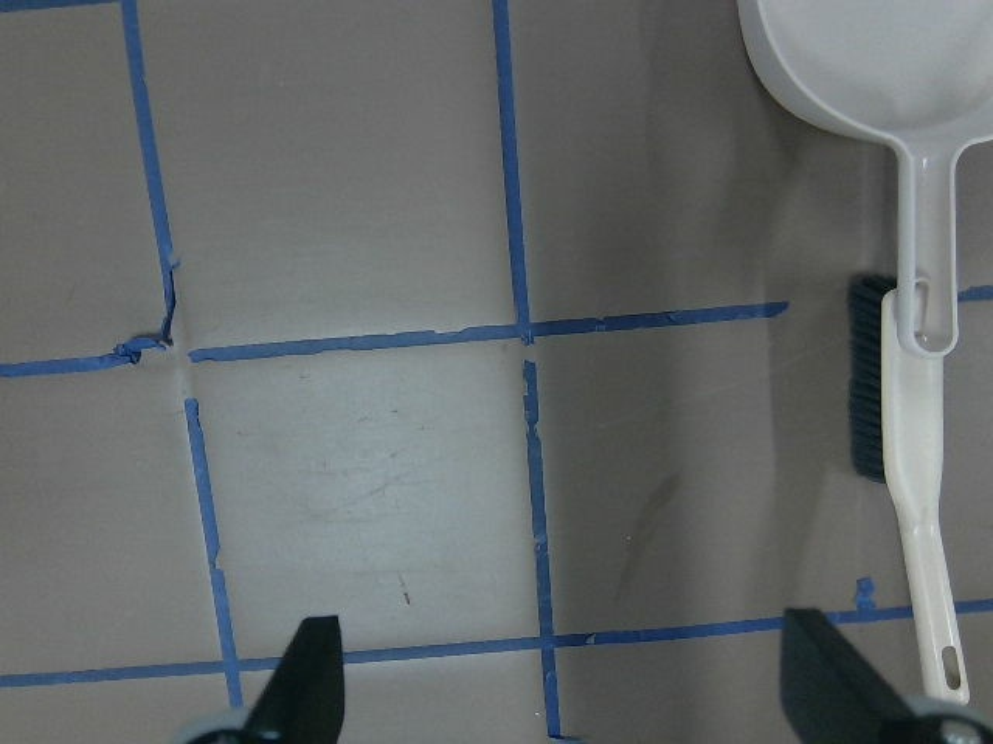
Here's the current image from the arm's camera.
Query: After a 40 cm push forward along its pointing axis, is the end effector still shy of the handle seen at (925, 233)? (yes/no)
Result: No.
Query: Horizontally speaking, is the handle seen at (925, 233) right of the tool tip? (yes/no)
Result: Yes.
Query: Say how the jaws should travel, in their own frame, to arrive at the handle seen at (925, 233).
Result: 23.5 cm right, 11.0 cm up, 27.8 cm forward.
